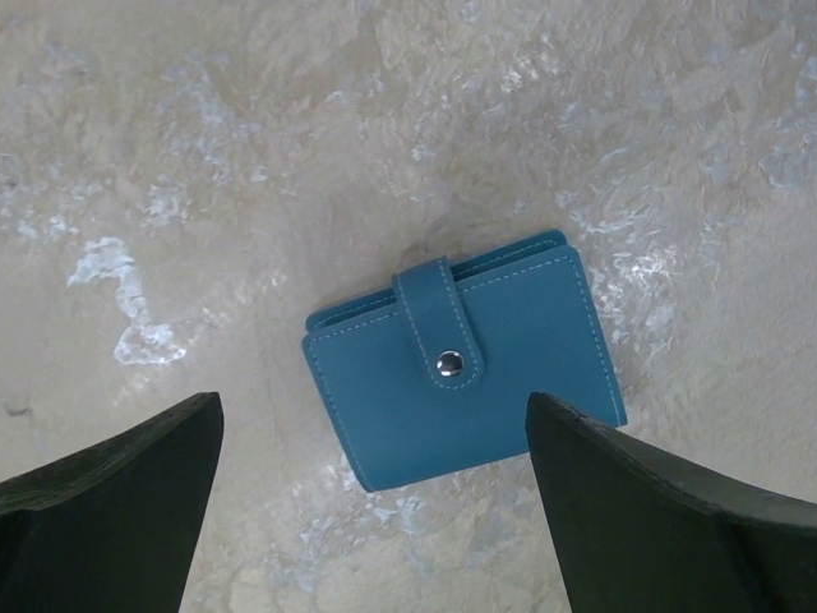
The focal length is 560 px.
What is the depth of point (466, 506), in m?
0.239
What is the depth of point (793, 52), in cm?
17.9
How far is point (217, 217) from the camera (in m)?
0.219
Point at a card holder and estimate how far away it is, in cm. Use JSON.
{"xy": [432, 354], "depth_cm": 19.7}
